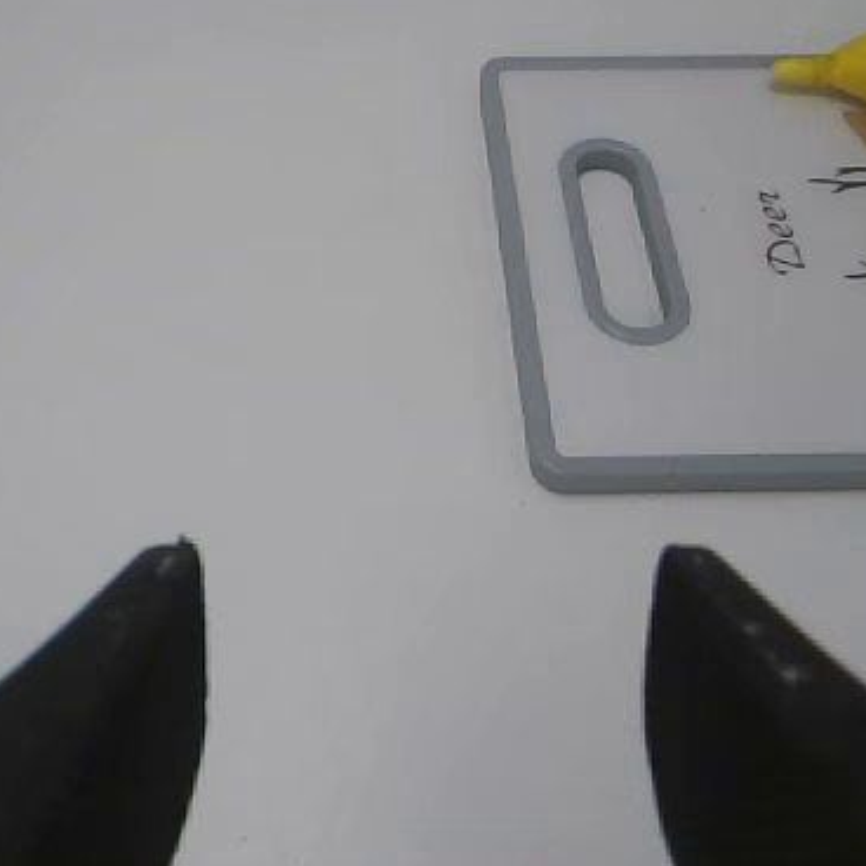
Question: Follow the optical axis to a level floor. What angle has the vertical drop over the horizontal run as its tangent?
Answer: 56°.

